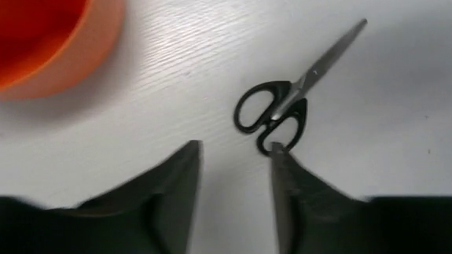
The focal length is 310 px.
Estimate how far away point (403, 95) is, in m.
0.300
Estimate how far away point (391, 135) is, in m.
0.299
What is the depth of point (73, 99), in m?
0.247
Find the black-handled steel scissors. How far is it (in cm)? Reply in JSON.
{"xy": [288, 104], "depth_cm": 27.4}
